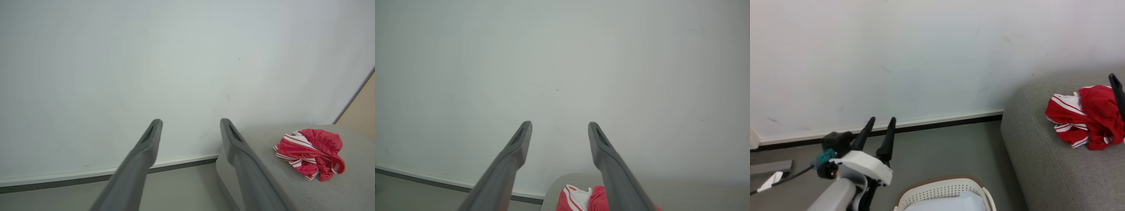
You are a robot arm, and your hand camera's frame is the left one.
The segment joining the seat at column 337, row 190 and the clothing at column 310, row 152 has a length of 13.4 cm.
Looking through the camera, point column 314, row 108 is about 100.6 cm away.
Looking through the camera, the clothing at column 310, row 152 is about 41.7 cm away.
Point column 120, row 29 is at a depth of 38.3 cm.
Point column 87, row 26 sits 35.4 cm from the camera.
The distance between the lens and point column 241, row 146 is 7.8 cm.
